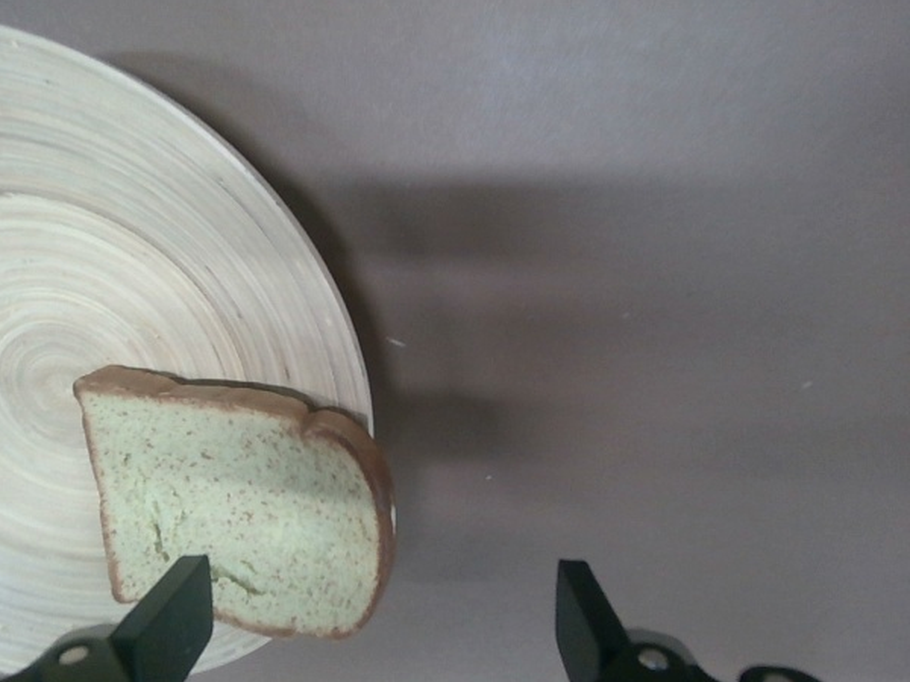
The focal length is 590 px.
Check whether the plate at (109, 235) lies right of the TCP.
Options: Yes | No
No
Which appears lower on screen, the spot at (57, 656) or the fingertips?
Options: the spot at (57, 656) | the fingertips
the spot at (57, 656)
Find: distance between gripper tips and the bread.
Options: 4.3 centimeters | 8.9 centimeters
8.9 centimeters
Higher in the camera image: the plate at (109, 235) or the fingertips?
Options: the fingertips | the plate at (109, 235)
the plate at (109, 235)
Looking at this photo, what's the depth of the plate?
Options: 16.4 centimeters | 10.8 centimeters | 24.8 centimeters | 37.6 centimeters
24.8 centimeters
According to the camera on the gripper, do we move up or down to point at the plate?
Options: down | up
up
